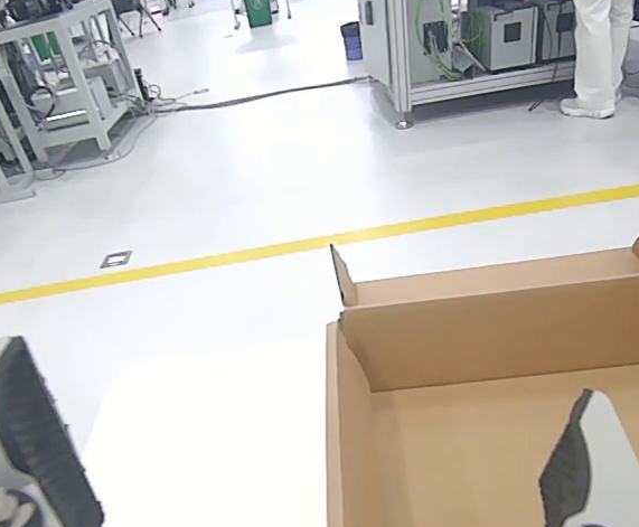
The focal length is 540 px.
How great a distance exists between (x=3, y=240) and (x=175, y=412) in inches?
109.32

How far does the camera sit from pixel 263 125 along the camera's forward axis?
346.9 centimetres

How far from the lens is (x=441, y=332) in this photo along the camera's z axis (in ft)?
1.24

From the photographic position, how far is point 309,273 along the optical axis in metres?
1.99

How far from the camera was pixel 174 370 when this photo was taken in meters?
0.45

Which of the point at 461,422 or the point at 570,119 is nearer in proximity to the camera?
the point at 461,422

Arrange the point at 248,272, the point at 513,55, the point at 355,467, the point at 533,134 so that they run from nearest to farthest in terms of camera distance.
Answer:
the point at 355,467, the point at 248,272, the point at 533,134, the point at 513,55

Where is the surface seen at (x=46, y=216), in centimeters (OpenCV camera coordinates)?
(-147.1, -25.9, 289.7)

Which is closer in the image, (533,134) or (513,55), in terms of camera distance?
(533,134)

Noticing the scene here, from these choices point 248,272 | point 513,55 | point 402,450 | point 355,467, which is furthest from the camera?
point 513,55

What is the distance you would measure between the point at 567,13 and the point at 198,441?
326.6 cm

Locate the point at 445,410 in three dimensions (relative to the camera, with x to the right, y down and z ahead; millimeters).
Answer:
(88, 101, 363)

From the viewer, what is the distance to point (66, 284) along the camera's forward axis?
2.23m

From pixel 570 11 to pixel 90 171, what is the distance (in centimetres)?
279.9

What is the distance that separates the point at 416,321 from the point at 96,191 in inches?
118.57

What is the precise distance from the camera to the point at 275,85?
4155 millimetres

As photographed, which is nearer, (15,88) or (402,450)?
(402,450)

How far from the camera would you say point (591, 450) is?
3.81 inches

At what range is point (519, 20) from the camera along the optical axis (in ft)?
9.69

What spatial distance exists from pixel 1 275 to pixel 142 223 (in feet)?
2.24

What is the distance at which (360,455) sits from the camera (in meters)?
0.29

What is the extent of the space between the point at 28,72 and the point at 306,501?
400.1 cm

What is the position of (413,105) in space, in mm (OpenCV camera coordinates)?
(508, -842, 3109)
